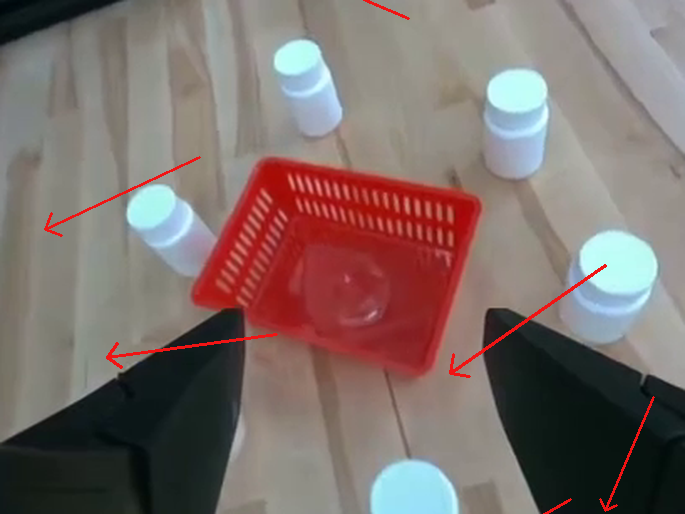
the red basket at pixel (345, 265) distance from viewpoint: 38.2 centimeters
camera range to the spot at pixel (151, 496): 6.1 centimeters
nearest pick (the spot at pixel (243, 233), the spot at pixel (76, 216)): The spot at pixel (243, 233)
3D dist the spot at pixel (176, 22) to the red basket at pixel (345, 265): 35.5 centimeters
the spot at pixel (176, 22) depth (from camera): 55.9 centimeters
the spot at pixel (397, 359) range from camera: 34.4 centimeters
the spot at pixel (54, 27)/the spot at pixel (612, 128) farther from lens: The spot at pixel (54, 27)
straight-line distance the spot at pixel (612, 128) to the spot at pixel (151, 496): 40.9 centimeters
